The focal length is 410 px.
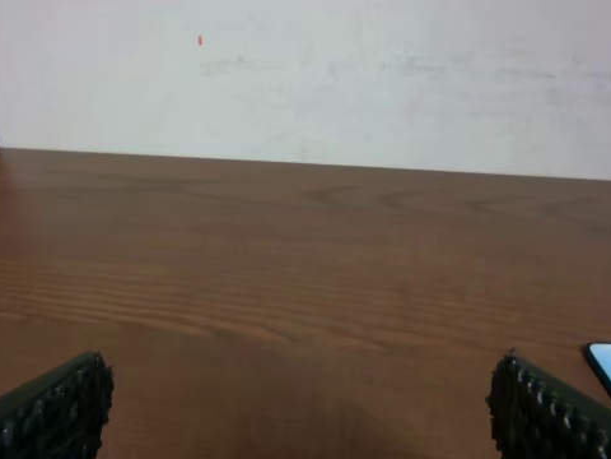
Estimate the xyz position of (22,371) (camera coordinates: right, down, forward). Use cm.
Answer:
(-20.3, 10.2, 29.4)

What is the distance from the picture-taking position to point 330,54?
0.545 m

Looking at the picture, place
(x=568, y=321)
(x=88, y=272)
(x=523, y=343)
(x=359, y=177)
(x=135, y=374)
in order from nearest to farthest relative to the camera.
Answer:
1. (x=135, y=374)
2. (x=523, y=343)
3. (x=568, y=321)
4. (x=88, y=272)
5. (x=359, y=177)

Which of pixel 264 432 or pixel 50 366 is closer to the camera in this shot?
pixel 264 432

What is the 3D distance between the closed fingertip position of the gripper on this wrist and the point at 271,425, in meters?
0.193

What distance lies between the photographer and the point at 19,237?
1.437ft

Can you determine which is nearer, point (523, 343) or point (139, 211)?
point (523, 343)

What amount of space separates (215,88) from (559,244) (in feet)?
1.565

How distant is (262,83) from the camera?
1.881 ft

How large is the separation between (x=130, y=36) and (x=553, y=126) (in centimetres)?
59.2

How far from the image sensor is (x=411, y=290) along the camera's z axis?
0.379m

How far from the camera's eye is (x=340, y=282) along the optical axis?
1.266 ft

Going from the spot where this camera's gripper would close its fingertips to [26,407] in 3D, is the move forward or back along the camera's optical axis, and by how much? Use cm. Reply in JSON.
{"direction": "back", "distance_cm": 2.7}

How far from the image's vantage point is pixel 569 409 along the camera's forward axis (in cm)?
6.8

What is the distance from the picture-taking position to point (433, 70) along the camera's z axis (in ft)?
1.778

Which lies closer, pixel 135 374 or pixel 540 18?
pixel 135 374

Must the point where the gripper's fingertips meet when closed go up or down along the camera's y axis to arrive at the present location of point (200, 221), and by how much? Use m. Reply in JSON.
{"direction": "up", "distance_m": 0.043}

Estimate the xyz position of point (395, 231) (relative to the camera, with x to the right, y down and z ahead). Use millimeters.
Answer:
(101, 2, 464)

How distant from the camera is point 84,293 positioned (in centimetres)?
36.5

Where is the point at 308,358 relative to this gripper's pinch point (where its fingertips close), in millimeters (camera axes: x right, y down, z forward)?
(3, 63, 214)

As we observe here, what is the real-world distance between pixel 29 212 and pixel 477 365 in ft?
1.654

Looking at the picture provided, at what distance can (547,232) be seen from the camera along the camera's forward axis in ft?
1.533

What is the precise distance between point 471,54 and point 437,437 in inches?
18.30

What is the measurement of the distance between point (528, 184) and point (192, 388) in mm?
517

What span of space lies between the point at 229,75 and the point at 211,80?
0.027 meters

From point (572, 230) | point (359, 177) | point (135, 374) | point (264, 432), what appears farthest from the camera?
point (359, 177)

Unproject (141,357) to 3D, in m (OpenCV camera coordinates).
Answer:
(-0.122, 0.095, 0.307)
